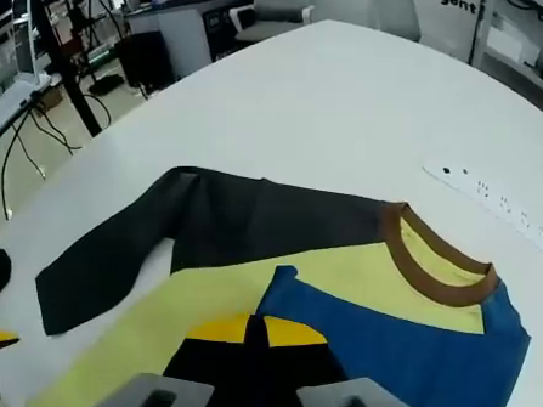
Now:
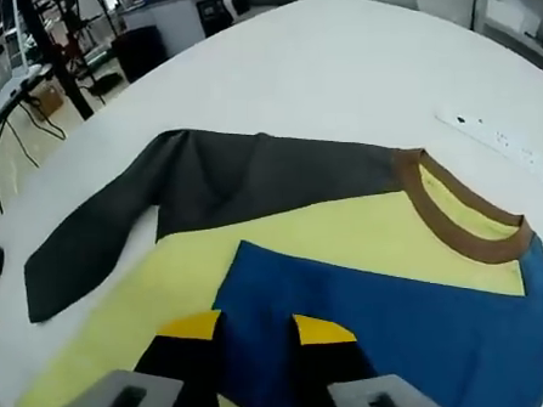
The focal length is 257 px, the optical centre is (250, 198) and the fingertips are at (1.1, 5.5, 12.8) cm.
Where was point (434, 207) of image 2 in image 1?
[409, 257]
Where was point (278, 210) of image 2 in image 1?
[276, 255]
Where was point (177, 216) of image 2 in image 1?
[190, 252]
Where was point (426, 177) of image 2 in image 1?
[406, 230]
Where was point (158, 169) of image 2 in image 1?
[171, 205]
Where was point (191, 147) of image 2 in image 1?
[203, 188]
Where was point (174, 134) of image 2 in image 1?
[185, 171]
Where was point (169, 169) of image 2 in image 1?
[183, 207]
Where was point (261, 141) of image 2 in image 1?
[264, 187]
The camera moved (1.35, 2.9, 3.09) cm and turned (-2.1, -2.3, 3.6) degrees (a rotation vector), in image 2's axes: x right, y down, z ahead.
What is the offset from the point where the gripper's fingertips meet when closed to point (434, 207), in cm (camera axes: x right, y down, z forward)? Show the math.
Match in image 1: (409, 257)
Lens distortion: too large to triangulate
Depth by eye: about 15.4 cm
Right of the camera: about 13.5 cm
Down from the camera: about 0.6 cm
From the fingertips = (right, down, depth) - fingertips = (13.5, 0.6, 15.4) - (1.1, 5.5, 12.8) = (12.4, -4.9, 2.6) cm
Would closing now pinch that exact spot? no
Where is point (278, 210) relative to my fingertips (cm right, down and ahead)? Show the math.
Match in image 1: (276, 255)
Lens distortion: small
Corrected for the turn = (276, 255) rotated by (2.1, 2.3, -3.6) degrees = (289, 243)
Parallax in y = 243 - 210 = 33 px
Pixels from centre = 243 - 198 = 45 px
Depth = (focal length * move down - pixels from centre * move ahead) / parallax = (257 * 2.9 - 45 * 3.09) / 33 = (745.3 - 139.05) / 33 = 606.25 / 33 = 18.4 cm
Right of the camera = (x - centre x) * depth / focal length = (278 - 250) * 18.4 / 257 = 2.0 cm
Down from the camera = (y - centre y) * depth / focal length = (210 - 198) * 18.4 / 257 = 0.9 cm
From the fingertips = (right, down, depth) - fingertips = (2.0, 0.9, 18.4) - (1.1, 5.5, 12.8) = (0.9, -4.6, 5.6) cm
Would closing now pinch that exact spot? no
